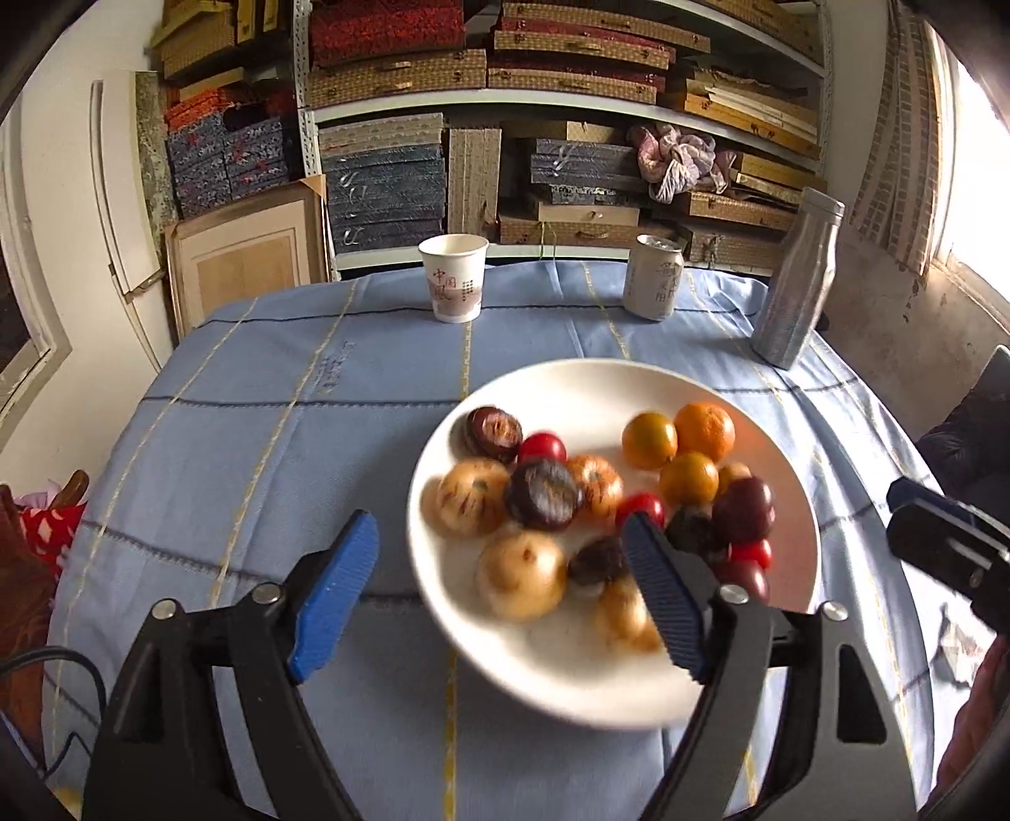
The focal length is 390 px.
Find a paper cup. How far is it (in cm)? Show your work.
Position in the image: (454, 276)
Edge pixels: (425, 278), (483, 278)
Apparent span = 483 - 425 = 58 px
Actual span: about 6.0 cm
Distance = focal length * actual span / apparent span = 390 * 6.0 / 58 = 40.3 cm
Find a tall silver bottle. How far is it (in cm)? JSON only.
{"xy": [798, 278], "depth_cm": 30.5}
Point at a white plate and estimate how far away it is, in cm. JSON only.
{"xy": [524, 657], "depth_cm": 15.6}
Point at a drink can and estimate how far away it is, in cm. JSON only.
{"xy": [653, 276], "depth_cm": 38.4}
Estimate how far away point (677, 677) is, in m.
0.147
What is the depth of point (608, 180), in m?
1.053
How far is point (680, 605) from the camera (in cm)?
7.3
